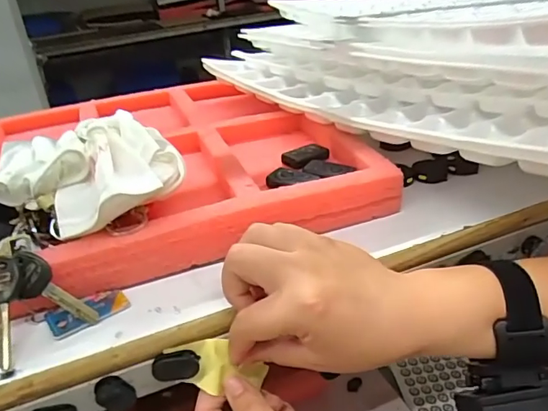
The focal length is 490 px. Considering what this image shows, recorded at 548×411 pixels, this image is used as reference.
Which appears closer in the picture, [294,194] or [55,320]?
[55,320]

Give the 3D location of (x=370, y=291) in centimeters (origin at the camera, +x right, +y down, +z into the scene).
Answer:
(5.7, 5.1, 28.9)

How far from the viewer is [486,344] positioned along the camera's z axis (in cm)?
29.7

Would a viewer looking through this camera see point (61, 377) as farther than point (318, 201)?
No

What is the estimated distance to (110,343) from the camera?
295mm

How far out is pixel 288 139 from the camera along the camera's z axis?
499 mm

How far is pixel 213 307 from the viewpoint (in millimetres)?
317

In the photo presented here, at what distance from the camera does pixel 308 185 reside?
0.362 metres

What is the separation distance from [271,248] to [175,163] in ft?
0.335

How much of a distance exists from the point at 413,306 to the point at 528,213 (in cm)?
16.0

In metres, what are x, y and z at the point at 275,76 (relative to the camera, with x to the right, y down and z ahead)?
(0.002, -0.152, 0.569)

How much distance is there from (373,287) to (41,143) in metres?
0.254

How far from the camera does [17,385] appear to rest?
0.903ft

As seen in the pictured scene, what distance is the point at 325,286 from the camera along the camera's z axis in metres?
0.279

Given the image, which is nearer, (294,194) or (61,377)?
(61,377)

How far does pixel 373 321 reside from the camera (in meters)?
0.284

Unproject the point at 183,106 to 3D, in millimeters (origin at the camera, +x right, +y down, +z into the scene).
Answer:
(-109, -119, 585)

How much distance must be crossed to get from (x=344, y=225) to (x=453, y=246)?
0.269 feet

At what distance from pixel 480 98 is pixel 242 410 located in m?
0.295

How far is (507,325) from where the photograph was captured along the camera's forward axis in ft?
0.972
